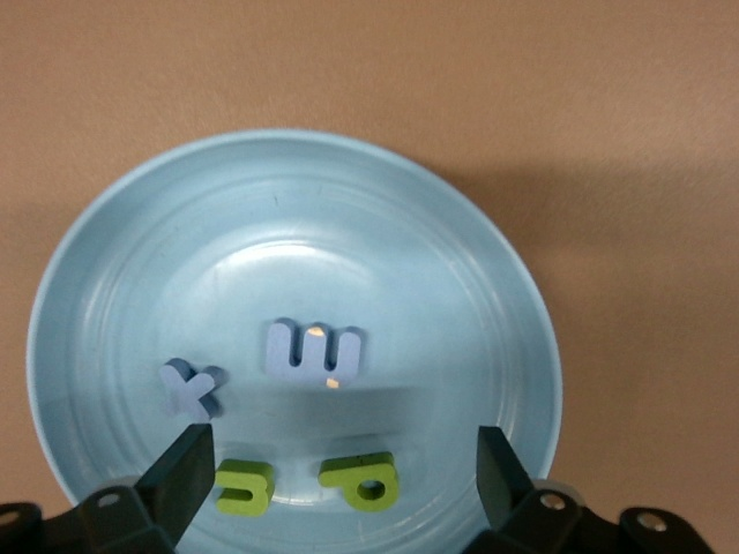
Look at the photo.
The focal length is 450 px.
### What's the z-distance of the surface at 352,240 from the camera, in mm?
about 171 millimetres

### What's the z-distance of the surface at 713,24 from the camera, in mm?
about 155 millimetres

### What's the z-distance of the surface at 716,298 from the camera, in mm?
about 175 millimetres

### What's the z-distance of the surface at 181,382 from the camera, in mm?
about 182 millimetres

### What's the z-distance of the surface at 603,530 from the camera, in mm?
about 101 millimetres

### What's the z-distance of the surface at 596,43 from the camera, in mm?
about 158 millimetres

